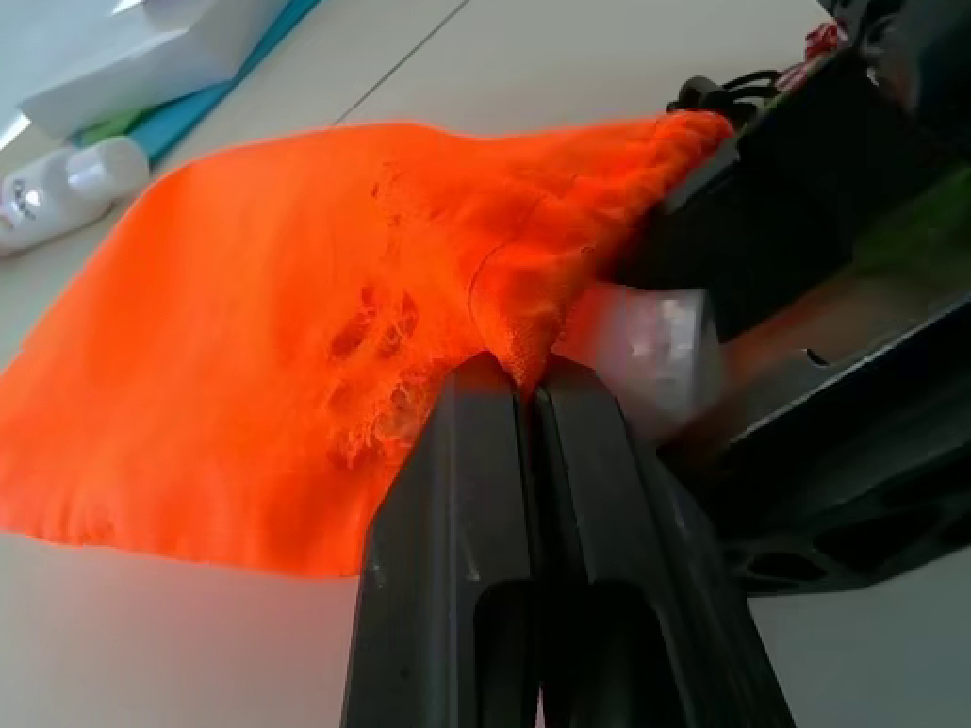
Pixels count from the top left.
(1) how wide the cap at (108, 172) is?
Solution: 3 cm.
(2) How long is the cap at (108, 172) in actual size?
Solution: 4 cm.
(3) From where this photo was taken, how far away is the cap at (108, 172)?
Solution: 36 cm.
